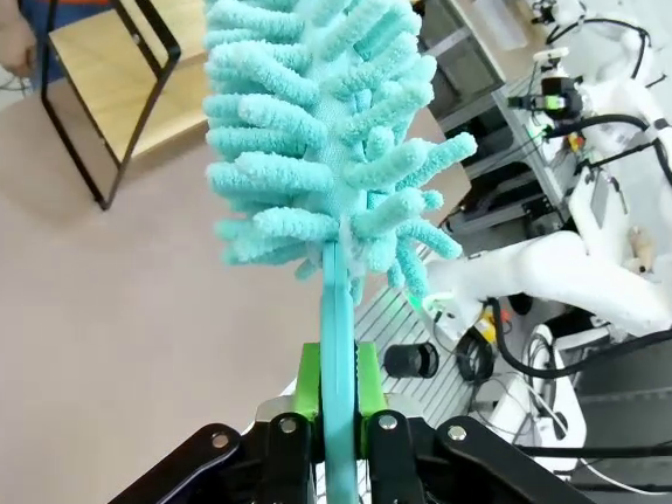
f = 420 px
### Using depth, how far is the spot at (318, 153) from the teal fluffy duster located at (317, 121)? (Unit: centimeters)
Around 0.9 centimeters.

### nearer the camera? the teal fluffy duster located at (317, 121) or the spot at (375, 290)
The teal fluffy duster located at (317, 121).

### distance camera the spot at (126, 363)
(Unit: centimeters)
Around 50.7 centimeters.

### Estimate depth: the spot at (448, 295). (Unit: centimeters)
Around 102.0 centimeters.

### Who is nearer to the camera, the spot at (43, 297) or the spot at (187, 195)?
The spot at (43, 297).

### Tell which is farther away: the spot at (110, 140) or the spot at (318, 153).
The spot at (110, 140).

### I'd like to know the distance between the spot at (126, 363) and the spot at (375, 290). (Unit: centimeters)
Around 47.1 centimeters.

